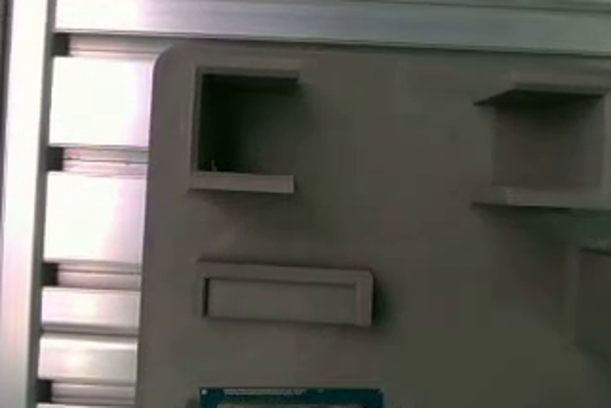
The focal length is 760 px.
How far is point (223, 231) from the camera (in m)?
0.252
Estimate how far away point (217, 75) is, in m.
0.223
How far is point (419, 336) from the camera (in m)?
0.250
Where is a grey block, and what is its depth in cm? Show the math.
Location: (233, 292)
Edge pixels: (199, 290), (372, 299)
Span in the image = sqrt((372 - 199)**2 + (299 - 290)**2) = 173 px
Actual span ~ 5.5 cm
Depth = focal length * actual span / span in the image = 760 * 5.5 / 173 = 24.2 cm
